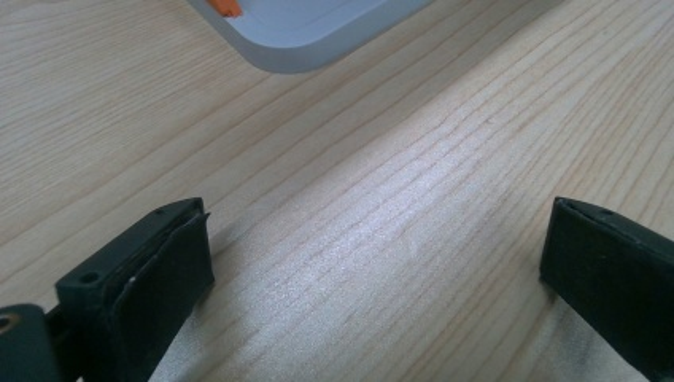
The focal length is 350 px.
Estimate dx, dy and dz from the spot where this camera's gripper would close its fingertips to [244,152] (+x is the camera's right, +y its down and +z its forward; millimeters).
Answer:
(-41, -21, 3)

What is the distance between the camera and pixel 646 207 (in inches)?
4.21

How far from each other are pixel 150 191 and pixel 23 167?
4.6 cm

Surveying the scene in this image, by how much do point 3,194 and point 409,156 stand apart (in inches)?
5.19

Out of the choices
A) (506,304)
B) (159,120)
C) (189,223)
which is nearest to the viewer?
(189,223)

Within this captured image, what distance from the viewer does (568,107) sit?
124mm

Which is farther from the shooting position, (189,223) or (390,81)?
(390,81)

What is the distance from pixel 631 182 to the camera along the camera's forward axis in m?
0.111

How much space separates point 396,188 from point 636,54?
11.4 cm

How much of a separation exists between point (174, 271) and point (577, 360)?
10.2 centimetres

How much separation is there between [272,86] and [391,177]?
0.057 m

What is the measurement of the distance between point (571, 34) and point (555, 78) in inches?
1.05

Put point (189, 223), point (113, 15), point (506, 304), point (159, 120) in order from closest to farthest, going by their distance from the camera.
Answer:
point (189, 223), point (506, 304), point (159, 120), point (113, 15)

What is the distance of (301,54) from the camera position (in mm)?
126

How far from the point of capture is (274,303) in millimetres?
96

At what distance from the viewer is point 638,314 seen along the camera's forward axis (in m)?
0.063

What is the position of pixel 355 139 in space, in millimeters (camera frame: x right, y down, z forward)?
(6, -18, 118)

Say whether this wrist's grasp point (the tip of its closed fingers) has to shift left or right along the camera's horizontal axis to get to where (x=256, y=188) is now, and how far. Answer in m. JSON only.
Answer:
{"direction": "left", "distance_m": 0.035}

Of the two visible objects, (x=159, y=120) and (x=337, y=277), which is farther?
(x=159, y=120)

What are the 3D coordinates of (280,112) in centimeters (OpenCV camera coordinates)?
(-2.0, -2.8, 12.4)

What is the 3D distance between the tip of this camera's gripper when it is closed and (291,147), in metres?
0.034

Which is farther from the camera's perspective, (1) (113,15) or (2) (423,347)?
(1) (113,15)

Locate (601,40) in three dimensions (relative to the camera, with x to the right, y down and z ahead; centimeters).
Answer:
(10.6, -6.0, 13.7)

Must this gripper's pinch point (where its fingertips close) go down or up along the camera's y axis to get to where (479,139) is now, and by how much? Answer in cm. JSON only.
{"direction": "up", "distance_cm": 2.5}

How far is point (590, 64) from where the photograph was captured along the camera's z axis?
0.132 m

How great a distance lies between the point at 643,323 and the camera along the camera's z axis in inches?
2.44

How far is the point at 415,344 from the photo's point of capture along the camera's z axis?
91 mm
